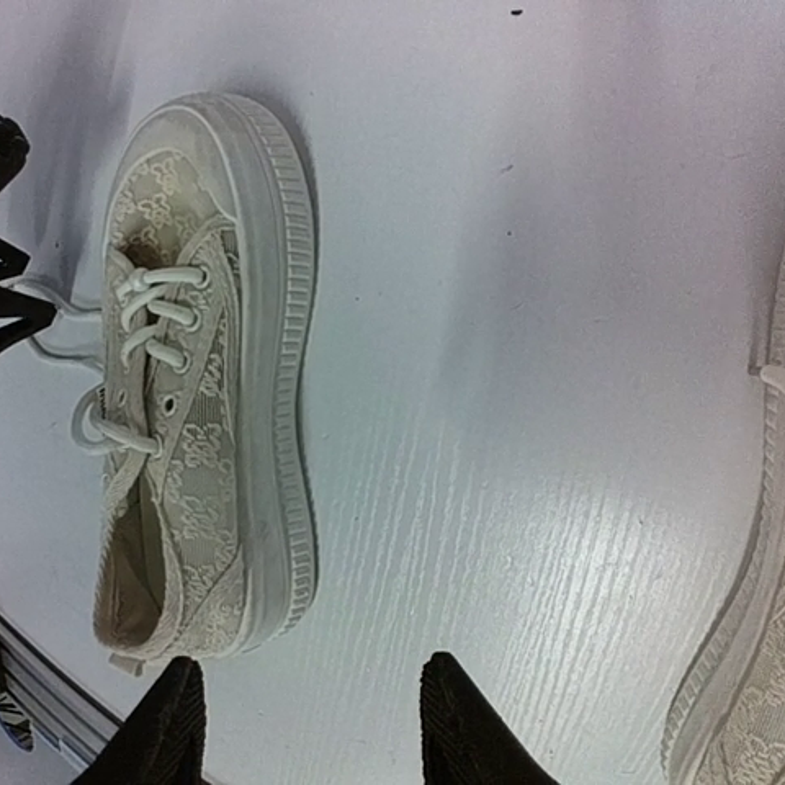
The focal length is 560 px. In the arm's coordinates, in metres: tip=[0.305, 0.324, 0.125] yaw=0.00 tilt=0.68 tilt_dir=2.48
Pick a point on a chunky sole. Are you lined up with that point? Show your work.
Chunky sole: at (262, 162)
Going straight down, the gripper lands at: (500, 510)
Error right in the picture ≈ -0.082 m
Error up in the picture ≈ 0.133 m
Picture right, in the arm's axes = (cos(yaw), sin(yaw)) = (cos(0.00), sin(0.00)) = (1.000, 0.000)
Picture up, in the arm's axes = (-sin(yaw), cos(yaw)) = (0.000, 1.000)
Move = error right × picture right + error up × picture up = -0.082 × (1.000, 0.000) + 0.133 × (0.000, 1.000) = (-0.082, 0.133) m
Goal = tip + move = (0.305, 0.324) + (-0.082, 0.133) = (0.223, 0.457) m
Distance to move = √((-0.082)² + 0.133²) = 0.156 m
Lined up (within 0.02 m)? 0.156 ≥ 0.02, so no
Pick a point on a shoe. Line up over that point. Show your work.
Shoe: at (206, 565)
Going straight down, the gripper lands at: (500, 510)
Error right in the picture ≈ -0.089 m
Error up in the picture ≈ -0.017 m
Picture right, in the arm's axes = (cos(yaw), sin(yaw)) = (cos(0.00), sin(0.00)) = (1.000, 0.000)
Picture up, in the arm's axes = (-sin(yaw), cos(yaw)) = (0.000, 1.000)
Move = error right × picture right + error up × picture up = -0.089 × (1.000, 0.000) + (-0.017) × (0.000, 1.000) = (-0.089, -0.017) m
Goal = tip + move = (0.305, 0.324) + (-0.089, -0.017) = (0.216, 0.307) m
Distance to move = √((-0.089)² + (-0.017)²) = 0.091 m
Already lined up (within 0.02 m)? 0.091 ≥ 0.02, so no
